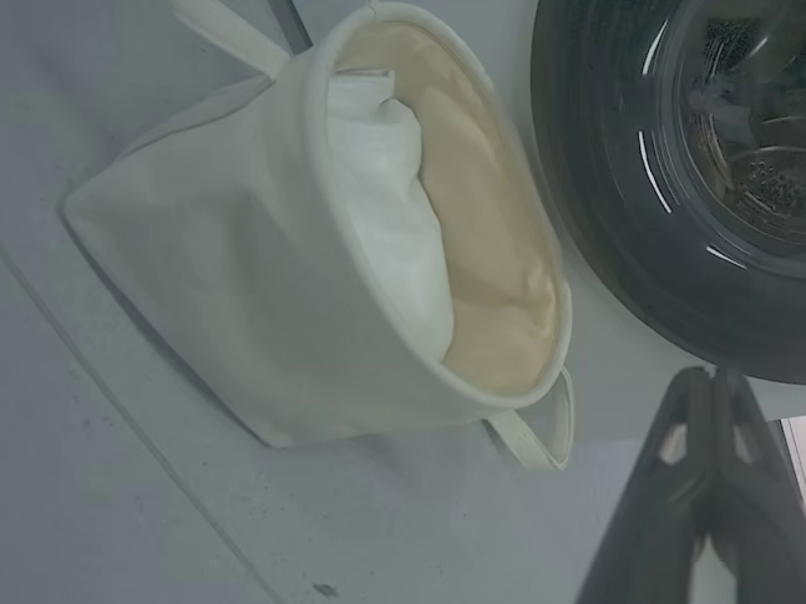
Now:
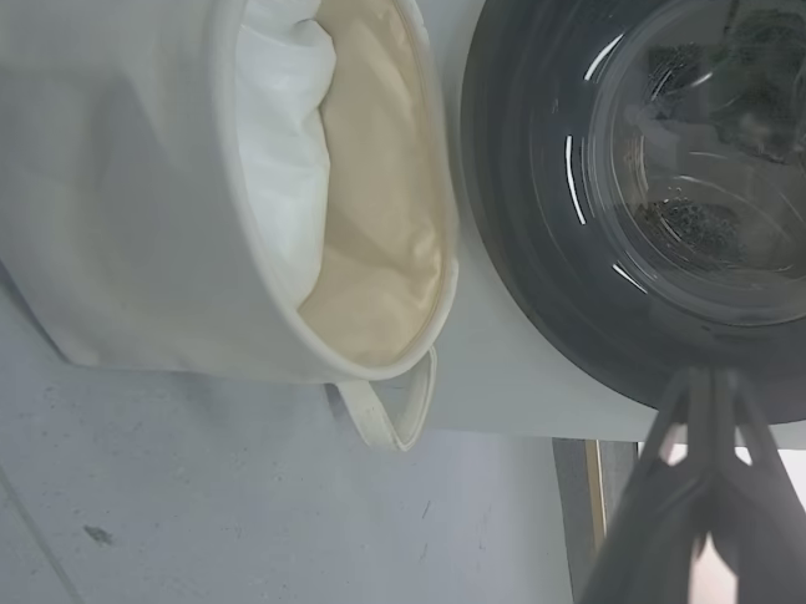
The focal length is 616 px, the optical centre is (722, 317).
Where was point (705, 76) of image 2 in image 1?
[761, 41]
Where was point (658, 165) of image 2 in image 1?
[734, 142]
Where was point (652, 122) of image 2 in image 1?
[718, 101]
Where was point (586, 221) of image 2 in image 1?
[673, 211]
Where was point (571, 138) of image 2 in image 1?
[642, 134]
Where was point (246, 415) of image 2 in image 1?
[430, 463]
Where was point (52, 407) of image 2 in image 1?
[272, 489]
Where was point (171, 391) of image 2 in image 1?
[363, 455]
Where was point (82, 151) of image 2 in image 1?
[234, 264]
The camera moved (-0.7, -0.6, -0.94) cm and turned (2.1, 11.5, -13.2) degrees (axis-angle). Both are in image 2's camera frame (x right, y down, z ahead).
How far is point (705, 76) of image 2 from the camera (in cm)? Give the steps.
Same point in image 1: (761, 41)
Lens distortion: small
Without the rotation = (761, 41) rotated by (-2.1, -11.5, 13.2) degrees = (697, 70)
Parallax in x = 697 - 705 = -8 px, too small to triangulate
Depth ≈ 55.1 cm
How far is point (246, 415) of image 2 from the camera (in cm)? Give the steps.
Same point in image 1: (430, 463)
Lens distortion: too large to triangulate
Depth ≈ 61.9 cm
